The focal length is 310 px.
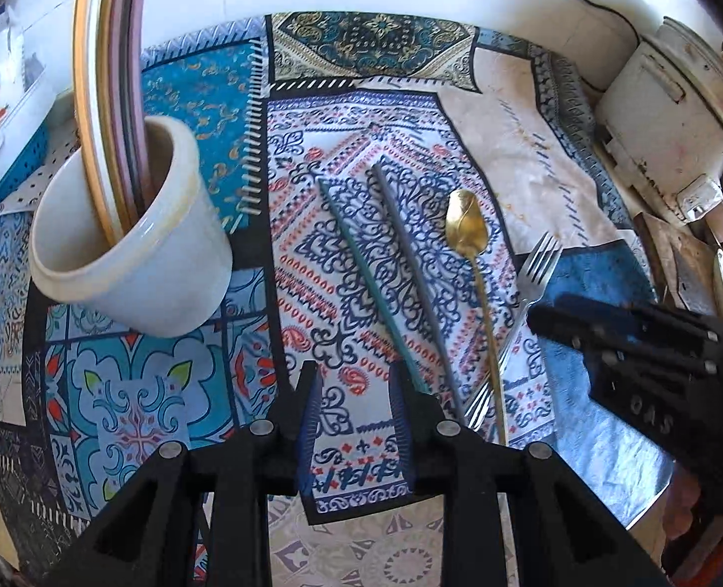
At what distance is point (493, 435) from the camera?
0.535 feet

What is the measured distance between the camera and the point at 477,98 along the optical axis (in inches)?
11.05

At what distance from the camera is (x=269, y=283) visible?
0.177 meters

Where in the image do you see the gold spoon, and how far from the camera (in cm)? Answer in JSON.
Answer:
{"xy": [475, 272], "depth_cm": 19.8}

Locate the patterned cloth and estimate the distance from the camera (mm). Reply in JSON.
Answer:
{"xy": [195, 98], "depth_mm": 228}

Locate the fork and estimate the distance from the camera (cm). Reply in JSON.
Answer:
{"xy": [537, 267], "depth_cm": 20.7}

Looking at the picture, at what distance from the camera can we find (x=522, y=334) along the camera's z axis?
0.620 feet

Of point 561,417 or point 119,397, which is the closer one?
point 119,397

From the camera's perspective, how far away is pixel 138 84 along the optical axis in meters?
0.085

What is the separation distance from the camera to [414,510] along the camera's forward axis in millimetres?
142

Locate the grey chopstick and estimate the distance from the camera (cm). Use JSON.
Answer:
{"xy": [416, 270], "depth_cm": 18.9}

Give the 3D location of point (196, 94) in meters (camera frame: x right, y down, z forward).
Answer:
(-0.167, -0.203, 0.230)

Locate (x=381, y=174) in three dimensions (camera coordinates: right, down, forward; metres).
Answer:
(0.015, -0.087, 0.211)

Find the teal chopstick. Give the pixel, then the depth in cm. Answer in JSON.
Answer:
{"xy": [369, 281], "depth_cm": 18.3}

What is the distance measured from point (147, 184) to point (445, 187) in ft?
0.648

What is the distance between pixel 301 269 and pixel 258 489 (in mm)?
136

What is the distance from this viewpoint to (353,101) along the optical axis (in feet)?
0.787

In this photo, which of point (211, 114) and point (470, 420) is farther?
point (211, 114)

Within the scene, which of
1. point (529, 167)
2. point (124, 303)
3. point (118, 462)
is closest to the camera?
point (124, 303)

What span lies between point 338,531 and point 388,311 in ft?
0.439

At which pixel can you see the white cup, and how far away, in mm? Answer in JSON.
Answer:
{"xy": [121, 272], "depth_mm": 78}

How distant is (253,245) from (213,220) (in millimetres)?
50

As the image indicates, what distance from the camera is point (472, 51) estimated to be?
0.273 meters
